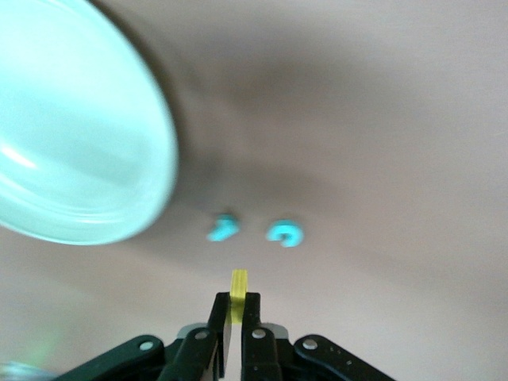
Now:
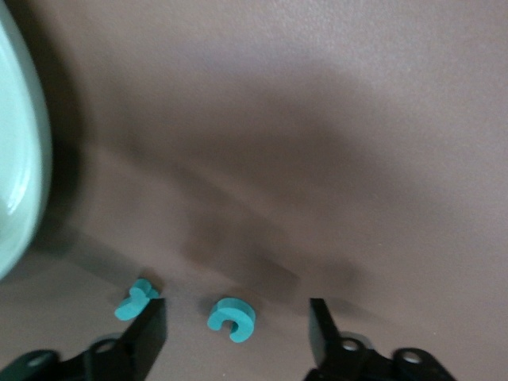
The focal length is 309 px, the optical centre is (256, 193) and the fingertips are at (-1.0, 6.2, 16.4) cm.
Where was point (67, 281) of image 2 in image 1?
[181, 218]
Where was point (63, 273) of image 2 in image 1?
[178, 213]
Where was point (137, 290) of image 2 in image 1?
[222, 221]
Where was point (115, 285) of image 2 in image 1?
[210, 217]
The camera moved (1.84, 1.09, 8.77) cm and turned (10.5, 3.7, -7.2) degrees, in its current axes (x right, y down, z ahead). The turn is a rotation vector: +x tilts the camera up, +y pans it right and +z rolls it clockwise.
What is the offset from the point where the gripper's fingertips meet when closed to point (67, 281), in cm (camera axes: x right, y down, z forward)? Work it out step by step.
In image 1: (181, 218)
Lens distortion: small
Without the rotation = (181, 218) rotated by (-10.5, -3.7, 7.2) degrees = (151, 266)
Parallax in x = 151 − 67 = 84 px
Pixels from centre = 151 − 256 = -105 px
Depth = (focal length × move right − pixels from centre × move ahead) ÷ parallax = (309 × 1.84 − (-105) × 8.77) ÷ 84 = (568.56 − (-920.85)) ÷ 84 = 1489.41 ÷ 84 = 17.7 cm
Right of the camera ≈ -11.0 cm
Down from the camera ≈ 5.1 cm
From the fingertips = (right, down, depth) − fingertips = (-11.0, 5.1, 17.7) − (-1.0, 6.2, 16.4) = (-10.0, -1.1, 1.3) cm
Would the fingertips close on that exact spot? no
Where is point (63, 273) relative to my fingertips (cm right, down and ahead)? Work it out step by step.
In image 1: (178, 213)
Lens distortion: small
Without the rotation = (178, 213) rotated by (-10.5, -3.7, 7.2) degrees = (148, 260)
Parallax in x = 148 − 63 = 85 px
Pixels from centre = 148 − 256 = -108 px
Depth = (focal length × move right − pixels from centre × move ahead) ÷ parallax = (309 × 1.84 − (-108) × 8.77) ÷ 85 = (568.56 − (-947.16)) ÷ 85 = 1515.72 ÷ 85 = 17.8 cm
Right of the camera ≈ -11.3 cm
Down from the camera ≈ 4.7 cm
From the fingertips = (right, down, depth) − fingertips = (-11.3, 4.7, 17.8) − (-1.0, 6.2, 16.4) = (-10.3, -1.5, 1.4) cm
Would the fingertips close on that exact spot? no
